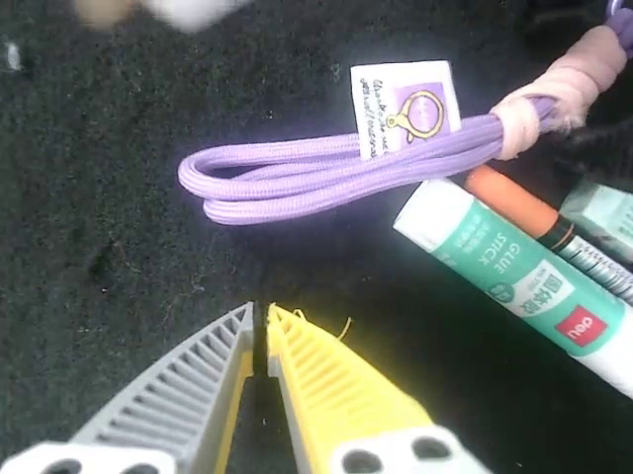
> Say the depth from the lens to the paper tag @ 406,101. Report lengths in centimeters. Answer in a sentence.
The paper tag @ 406,101 lies at roughly 13.8cm from the camera.
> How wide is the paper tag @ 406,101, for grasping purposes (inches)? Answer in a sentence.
The span of the paper tag @ 406,101 from edge to edge is 1.2in.
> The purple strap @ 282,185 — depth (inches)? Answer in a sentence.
The camera is separated from the purple strap @ 282,185 by 5.2in.
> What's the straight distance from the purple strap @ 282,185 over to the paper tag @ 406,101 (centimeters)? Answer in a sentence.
Taking depth into account, the purple strap @ 282,185 and the paper tag @ 406,101 are 4.7cm apart.
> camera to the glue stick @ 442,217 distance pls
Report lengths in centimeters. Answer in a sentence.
The glue stick @ 442,217 sits 12.5cm from the camera.
